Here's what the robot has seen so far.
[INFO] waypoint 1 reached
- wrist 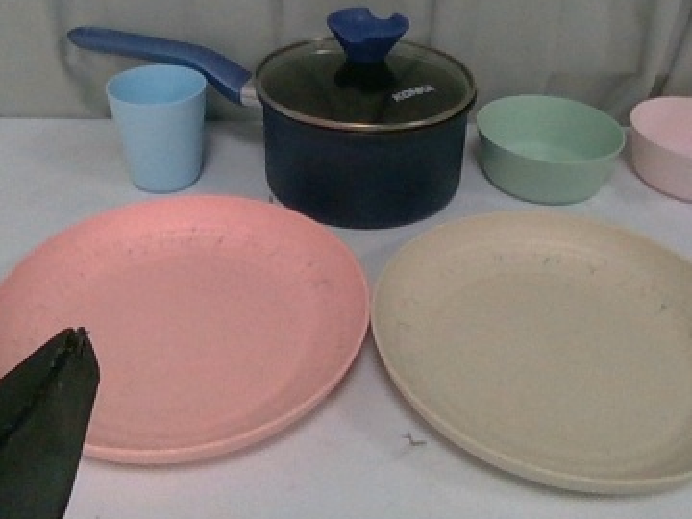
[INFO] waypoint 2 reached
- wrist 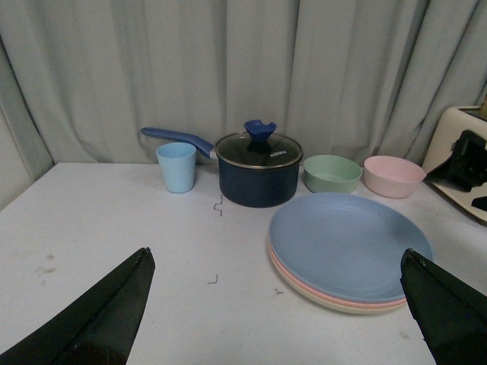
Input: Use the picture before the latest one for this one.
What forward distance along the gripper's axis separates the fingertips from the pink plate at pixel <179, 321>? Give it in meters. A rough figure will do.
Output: Approx. 0.29 metres.
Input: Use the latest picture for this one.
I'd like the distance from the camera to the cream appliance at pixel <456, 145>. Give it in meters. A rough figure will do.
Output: 0.38 metres.
